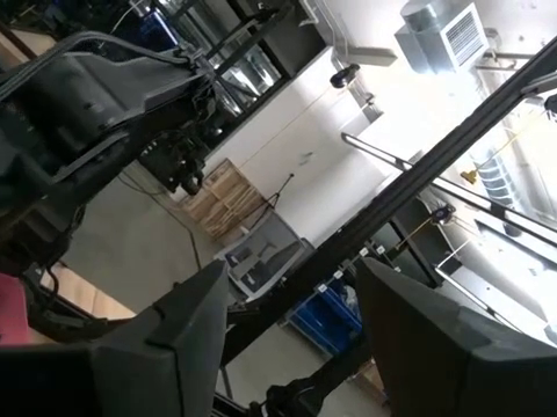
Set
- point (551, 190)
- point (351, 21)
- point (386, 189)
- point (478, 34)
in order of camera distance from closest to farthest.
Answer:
1. point (386, 189)
2. point (478, 34)
3. point (551, 190)
4. point (351, 21)

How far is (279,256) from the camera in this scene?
10.754 ft

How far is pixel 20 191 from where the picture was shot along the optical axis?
0.781 ft

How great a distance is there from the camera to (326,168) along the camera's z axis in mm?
5050

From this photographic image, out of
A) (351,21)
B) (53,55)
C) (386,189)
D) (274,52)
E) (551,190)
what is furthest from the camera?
(274,52)

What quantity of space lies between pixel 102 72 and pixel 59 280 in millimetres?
492

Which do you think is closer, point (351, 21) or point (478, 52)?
point (478, 52)

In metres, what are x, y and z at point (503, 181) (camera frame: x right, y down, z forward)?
(2.000, -0.243, 3.425)

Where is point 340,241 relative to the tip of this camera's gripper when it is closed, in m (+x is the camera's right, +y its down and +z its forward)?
(0.101, 0.037, 0.543)

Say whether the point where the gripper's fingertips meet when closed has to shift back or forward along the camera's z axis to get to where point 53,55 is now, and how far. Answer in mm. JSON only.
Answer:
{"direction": "forward", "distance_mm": 153}

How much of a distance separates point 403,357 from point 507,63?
339.9cm

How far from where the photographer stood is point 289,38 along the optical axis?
4.86 meters

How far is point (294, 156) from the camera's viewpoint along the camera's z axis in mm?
5029

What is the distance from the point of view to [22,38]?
1711 millimetres

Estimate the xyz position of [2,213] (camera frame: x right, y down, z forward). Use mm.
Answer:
(-176, 3, 230)

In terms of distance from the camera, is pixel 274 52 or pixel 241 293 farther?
pixel 274 52

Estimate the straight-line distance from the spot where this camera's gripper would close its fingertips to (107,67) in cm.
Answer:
27.8

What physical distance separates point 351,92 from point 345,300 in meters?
2.73

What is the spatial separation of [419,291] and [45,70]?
0.28m

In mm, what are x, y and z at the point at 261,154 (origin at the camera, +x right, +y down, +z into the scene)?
(-231, -717, 5020)

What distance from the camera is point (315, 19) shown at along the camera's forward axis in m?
4.71

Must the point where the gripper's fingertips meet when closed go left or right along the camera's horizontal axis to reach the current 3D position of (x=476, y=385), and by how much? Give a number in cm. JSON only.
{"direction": "right", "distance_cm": 2.5}

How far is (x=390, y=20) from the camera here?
3540 millimetres

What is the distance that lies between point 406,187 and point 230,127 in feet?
14.99

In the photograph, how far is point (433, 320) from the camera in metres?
0.07

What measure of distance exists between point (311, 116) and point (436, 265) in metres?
2.75

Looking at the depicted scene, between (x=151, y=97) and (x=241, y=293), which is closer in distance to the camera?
(x=151, y=97)
